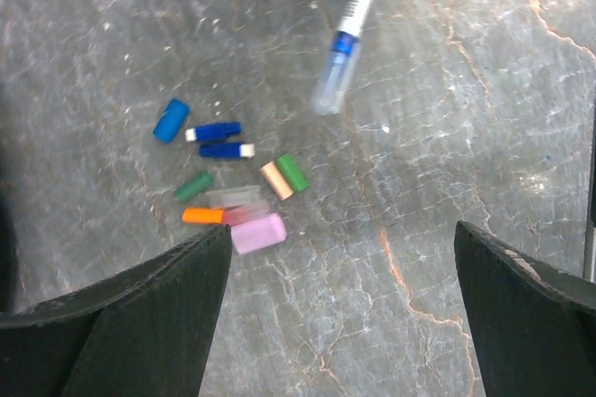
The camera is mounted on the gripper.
### How far does the hand need to go straight ahead to be even with the blue cap located at (176, 111)?
146 mm

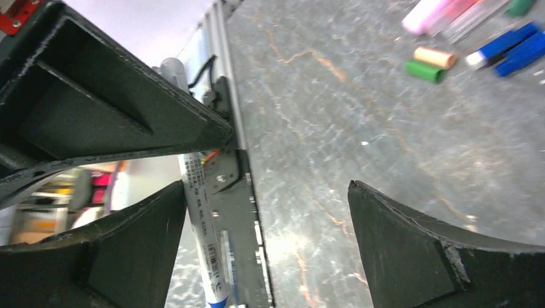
### How far does the hand need to go straight ahead to be even with the blue cap located at (528, 51)?
91 mm

